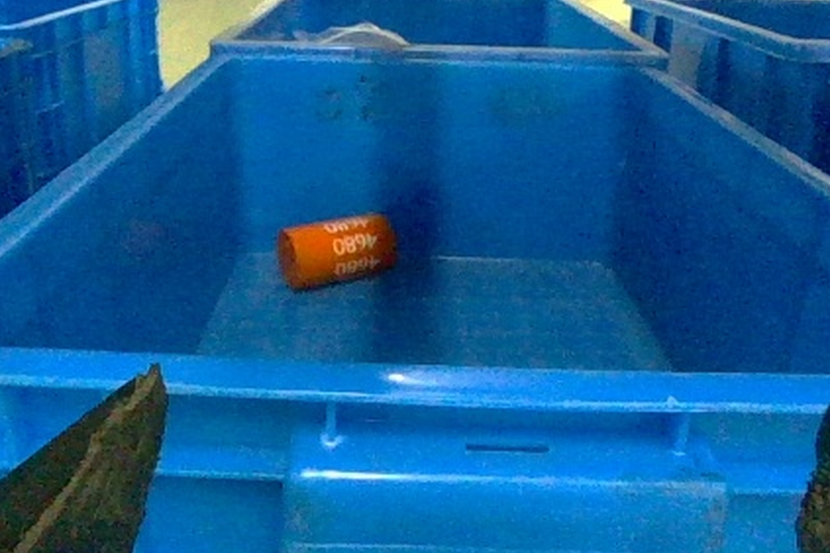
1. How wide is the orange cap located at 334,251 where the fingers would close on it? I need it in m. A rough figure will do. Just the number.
0.05
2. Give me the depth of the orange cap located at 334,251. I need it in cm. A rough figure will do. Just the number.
57
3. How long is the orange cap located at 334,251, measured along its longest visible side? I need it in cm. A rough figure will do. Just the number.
9
